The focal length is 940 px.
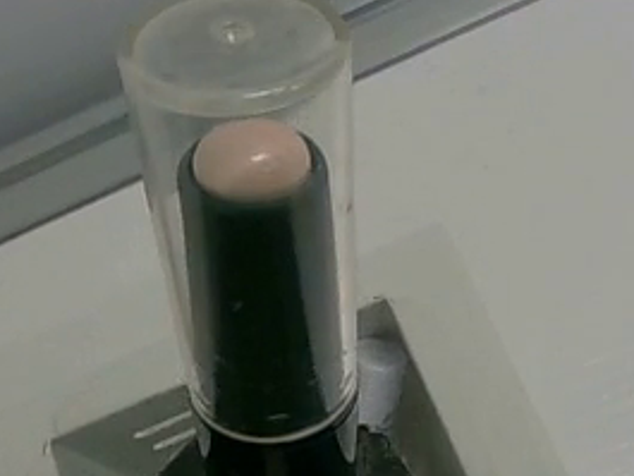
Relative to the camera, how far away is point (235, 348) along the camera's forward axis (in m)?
0.100

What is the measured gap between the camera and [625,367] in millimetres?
299

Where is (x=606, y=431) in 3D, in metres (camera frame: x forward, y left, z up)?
(0.292, -0.092, -0.062)

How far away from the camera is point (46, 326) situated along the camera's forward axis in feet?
1.132

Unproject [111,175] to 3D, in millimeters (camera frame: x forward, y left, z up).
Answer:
(378, 81, 24)

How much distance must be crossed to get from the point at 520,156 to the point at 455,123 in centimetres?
2.7

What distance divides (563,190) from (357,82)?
3.50 inches

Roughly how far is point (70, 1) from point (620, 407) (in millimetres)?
250

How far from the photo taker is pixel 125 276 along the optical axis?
0.347 m

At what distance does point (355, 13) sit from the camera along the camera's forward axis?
0.395m

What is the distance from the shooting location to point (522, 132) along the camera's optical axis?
1.117 feet

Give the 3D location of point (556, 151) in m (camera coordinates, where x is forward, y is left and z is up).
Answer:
(0.335, -0.085, 0.030)

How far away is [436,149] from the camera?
1.128 feet

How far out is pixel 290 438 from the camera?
0.106 m

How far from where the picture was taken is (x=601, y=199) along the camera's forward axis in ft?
1.064

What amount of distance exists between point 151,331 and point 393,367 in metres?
0.169
